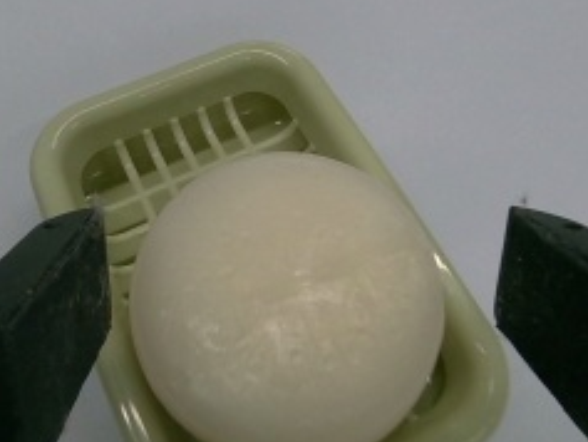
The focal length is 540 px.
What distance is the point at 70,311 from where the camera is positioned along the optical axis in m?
0.08

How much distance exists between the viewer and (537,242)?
0.09m

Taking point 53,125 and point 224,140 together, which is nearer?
point 53,125

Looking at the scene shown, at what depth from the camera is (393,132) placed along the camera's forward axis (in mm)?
185

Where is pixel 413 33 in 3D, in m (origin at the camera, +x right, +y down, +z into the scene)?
(0.044, -0.071, 0.205)

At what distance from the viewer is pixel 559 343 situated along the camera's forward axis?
0.09 m

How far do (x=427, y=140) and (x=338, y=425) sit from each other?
0.378 ft

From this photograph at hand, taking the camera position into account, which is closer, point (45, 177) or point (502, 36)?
point (45, 177)

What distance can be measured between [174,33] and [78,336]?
146 mm

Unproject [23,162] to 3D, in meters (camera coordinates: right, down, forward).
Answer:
(-0.089, -0.019, 0.168)

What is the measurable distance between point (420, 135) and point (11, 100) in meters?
0.14

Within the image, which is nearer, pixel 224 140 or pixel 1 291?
pixel 1 291

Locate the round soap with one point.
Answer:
(286,311)

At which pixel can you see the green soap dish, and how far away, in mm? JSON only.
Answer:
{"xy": [266, 65], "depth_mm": 156}

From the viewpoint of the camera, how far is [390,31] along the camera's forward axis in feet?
0.67

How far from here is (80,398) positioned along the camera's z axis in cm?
14.1

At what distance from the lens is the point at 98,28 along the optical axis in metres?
0.19

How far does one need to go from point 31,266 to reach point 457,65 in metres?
0.17

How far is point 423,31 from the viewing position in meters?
0.20
